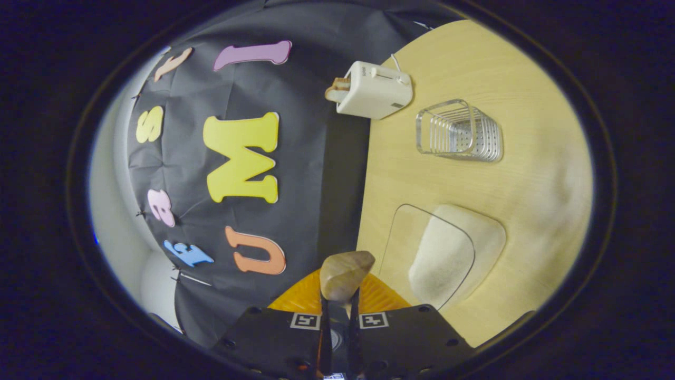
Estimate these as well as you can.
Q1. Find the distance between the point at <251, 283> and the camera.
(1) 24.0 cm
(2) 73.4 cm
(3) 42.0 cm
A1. (2)

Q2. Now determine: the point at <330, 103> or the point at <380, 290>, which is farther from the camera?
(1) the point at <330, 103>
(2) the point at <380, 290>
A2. (1)

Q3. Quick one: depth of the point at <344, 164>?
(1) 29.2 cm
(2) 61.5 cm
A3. (2)

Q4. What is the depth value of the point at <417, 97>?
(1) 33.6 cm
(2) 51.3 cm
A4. (1)

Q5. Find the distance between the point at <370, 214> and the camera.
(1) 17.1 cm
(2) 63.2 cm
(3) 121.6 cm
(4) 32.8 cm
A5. (2)

